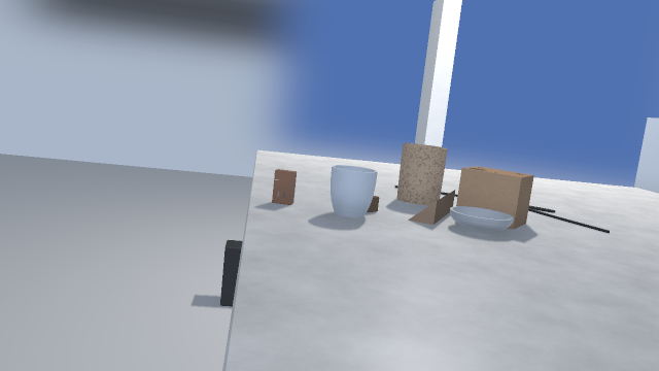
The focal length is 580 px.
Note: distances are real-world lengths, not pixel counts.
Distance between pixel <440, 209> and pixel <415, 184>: 5.2 inches
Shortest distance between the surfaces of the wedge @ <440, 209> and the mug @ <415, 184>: 0.3 inches
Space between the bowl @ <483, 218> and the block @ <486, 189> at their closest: 0.3 inches
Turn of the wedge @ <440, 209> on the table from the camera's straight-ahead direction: 21 deg
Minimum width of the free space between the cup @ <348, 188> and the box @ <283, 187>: 2.2 inches
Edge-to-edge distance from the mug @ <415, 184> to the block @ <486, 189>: 2.4 inches
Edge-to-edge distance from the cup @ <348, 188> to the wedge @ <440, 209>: 2.4 inches
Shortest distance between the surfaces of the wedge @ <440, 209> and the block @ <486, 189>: 0.6 inches
